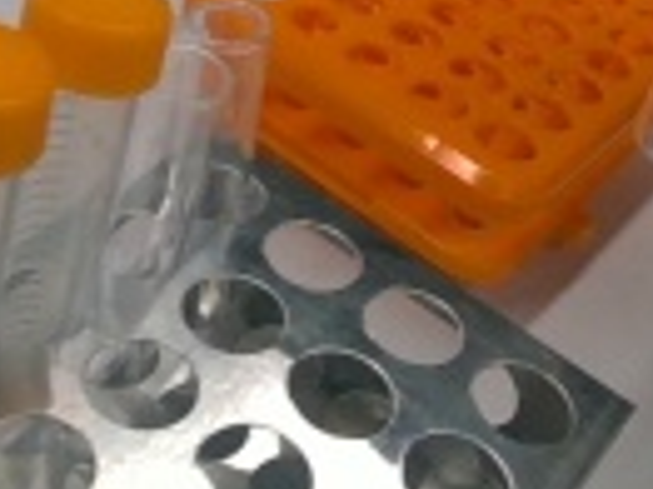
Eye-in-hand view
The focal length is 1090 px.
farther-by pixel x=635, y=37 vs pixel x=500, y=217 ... 7.5 cm
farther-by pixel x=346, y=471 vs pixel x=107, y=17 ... 2.6 cm
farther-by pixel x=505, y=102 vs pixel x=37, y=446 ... 14.9 cm
